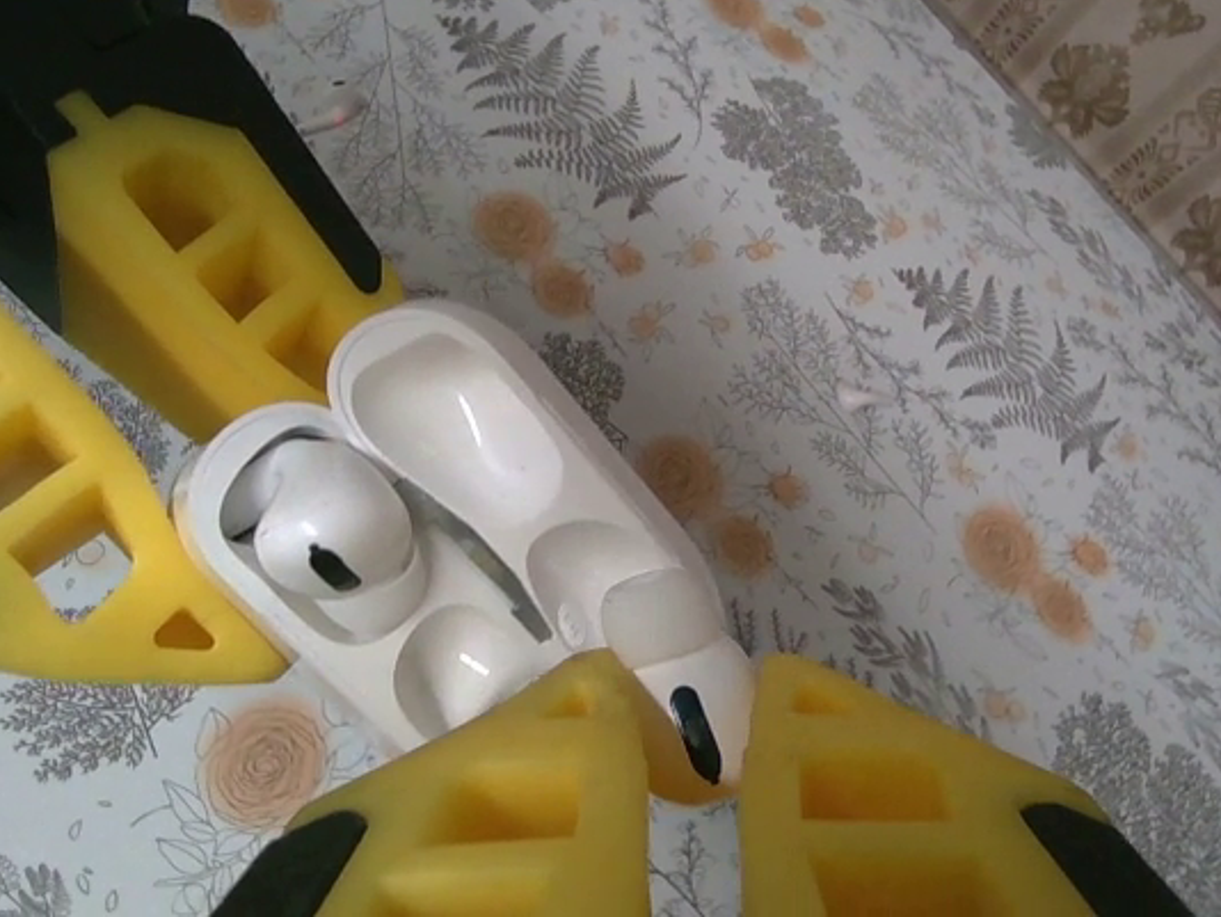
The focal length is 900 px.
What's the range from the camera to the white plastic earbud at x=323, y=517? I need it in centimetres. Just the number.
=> 8.9
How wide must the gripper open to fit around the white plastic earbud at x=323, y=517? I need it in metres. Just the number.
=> 0.015
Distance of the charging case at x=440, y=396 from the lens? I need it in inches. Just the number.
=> 3.9
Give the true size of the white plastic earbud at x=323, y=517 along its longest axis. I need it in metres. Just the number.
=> 0.023
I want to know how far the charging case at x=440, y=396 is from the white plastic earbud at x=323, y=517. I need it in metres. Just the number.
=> 0.018
